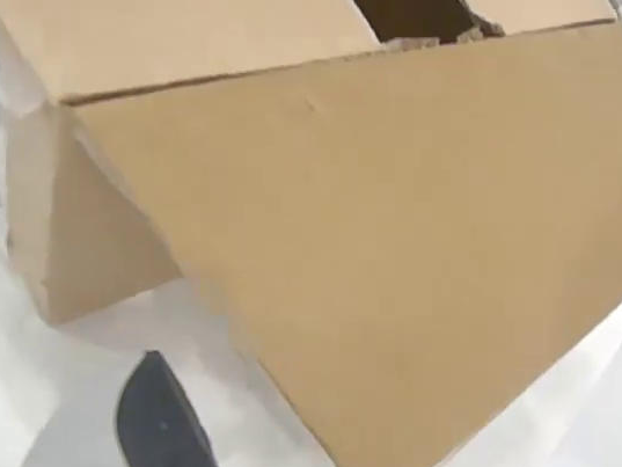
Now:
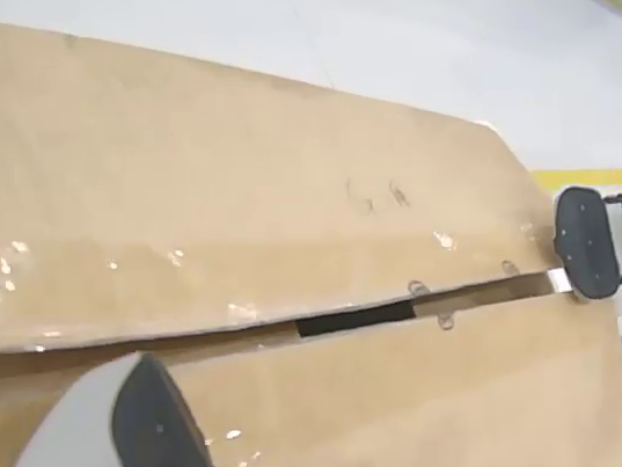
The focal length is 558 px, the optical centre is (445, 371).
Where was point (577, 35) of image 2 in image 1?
out of view
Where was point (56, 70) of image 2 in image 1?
out of view
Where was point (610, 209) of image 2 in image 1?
out of view
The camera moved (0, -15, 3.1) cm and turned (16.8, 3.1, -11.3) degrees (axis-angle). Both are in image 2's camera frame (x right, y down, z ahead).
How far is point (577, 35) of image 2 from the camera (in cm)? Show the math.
In image 1: out of view, so can't triangulate
Depth by eye ~ 345.9 cm
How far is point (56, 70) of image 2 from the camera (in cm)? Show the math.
In image 1: out of view, so can't triangulate
Depth by eye ~ 16.8 cm
